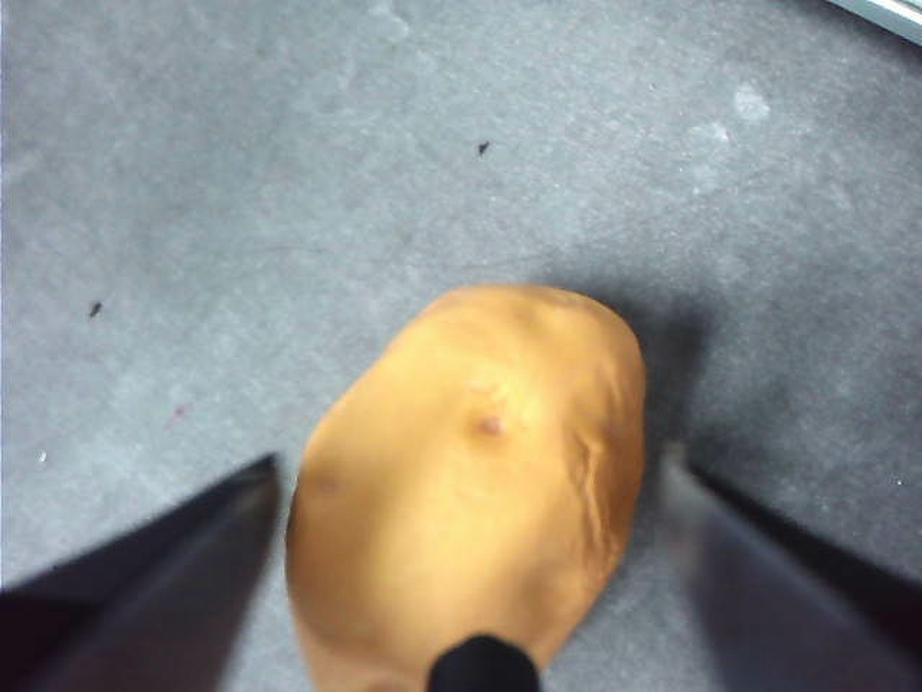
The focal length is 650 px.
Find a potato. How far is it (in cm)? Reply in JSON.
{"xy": [468, 482], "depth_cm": 10.3}
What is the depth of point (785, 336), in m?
0.154
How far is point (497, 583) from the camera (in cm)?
9.9
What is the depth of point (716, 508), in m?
0.109
